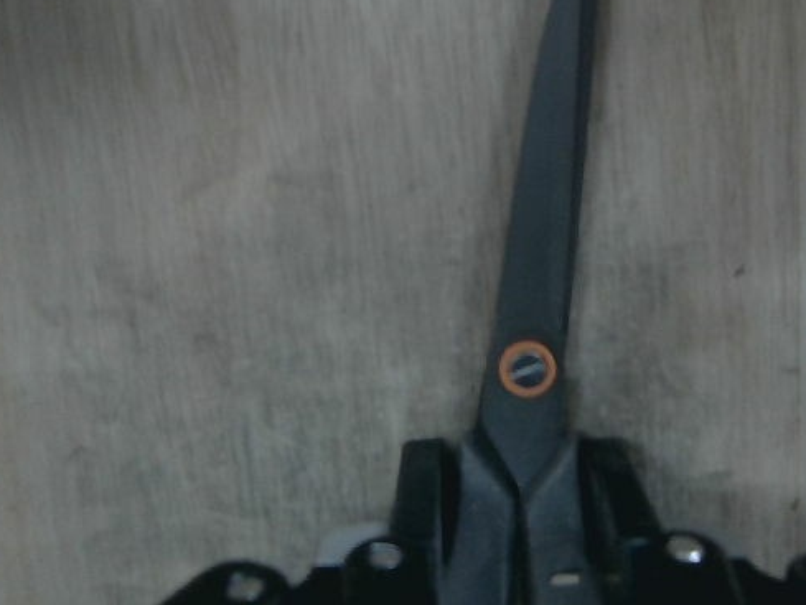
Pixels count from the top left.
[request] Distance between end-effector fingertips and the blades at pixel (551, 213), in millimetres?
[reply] 63 millimetres
